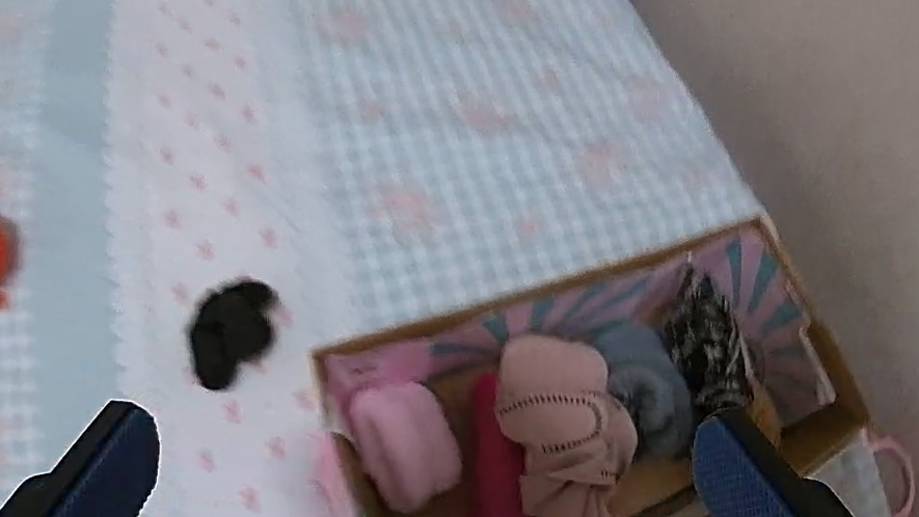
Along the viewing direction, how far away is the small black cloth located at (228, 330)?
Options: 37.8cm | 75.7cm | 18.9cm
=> 37.8cm
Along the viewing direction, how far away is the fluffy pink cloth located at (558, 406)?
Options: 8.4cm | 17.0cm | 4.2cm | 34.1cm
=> 34.1cm
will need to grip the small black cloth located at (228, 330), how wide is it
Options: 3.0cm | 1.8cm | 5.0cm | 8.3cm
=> 5.0cm
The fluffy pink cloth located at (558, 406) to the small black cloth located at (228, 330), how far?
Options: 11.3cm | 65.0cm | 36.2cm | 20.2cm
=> 20.2cm
